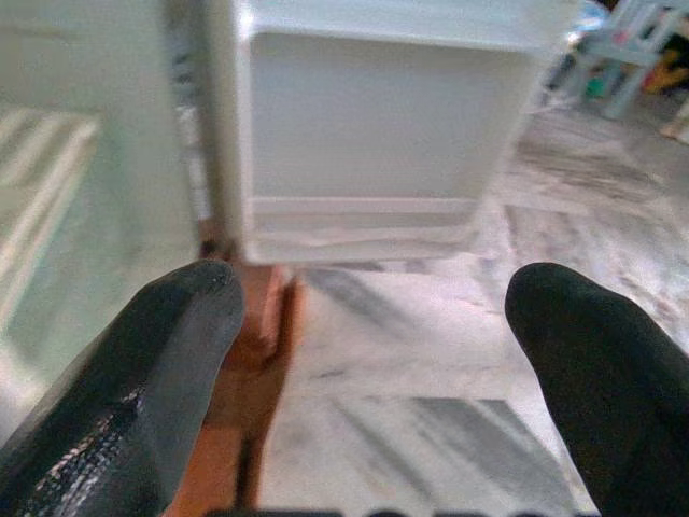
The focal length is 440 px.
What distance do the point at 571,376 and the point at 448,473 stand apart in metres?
0.80

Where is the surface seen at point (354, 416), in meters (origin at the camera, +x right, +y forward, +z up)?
(0.010, 0.824, -0.298)

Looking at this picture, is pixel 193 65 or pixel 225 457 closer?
pixel 193 65

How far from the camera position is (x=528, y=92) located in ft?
1.67

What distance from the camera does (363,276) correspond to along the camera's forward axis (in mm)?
1039

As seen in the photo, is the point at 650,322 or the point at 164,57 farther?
the point at 164,57

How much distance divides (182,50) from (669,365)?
52.1cm

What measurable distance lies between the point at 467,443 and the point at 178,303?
86.6 centimetres

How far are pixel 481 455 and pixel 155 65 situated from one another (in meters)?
0.81

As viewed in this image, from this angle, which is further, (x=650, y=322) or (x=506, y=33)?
(x=506, y=33)

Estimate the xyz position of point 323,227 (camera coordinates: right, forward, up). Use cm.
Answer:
(-3.5, 60.7, 4.2)

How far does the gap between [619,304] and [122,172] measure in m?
0.58

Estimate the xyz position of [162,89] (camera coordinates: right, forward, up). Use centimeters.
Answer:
(-20.6, 47.8, 18.5)

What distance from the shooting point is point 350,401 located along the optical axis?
84.1 cm

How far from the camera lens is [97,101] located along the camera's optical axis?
47.5 centimetres

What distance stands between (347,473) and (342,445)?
0.05 metres

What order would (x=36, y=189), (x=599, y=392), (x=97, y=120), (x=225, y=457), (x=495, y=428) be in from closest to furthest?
(x=599, y=392)
(x=36, y=189)
(x=97, y=120)
(x=225, y=457)
(x=495, y=428)

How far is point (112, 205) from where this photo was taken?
0.53 metres

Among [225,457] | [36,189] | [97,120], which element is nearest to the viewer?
[36,189]

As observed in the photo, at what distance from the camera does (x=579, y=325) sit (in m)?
0.08

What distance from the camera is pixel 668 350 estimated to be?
6.7 cm

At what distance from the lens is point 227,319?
9.4cm

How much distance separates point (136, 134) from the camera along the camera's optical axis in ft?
1.66
